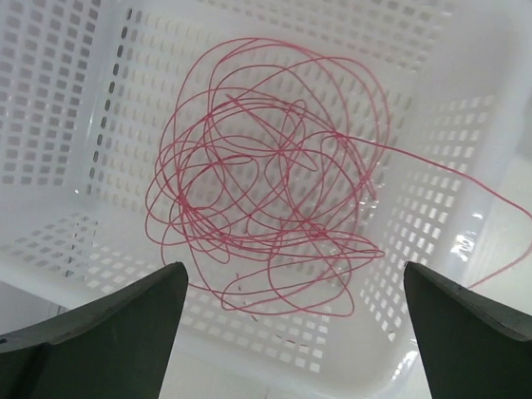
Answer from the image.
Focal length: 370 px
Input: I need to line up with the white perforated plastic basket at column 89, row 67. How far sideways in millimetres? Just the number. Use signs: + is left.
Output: 178
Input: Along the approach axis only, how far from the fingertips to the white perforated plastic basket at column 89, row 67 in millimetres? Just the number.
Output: 227
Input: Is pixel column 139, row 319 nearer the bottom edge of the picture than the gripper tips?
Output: yes
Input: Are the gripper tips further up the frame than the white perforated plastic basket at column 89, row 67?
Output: no
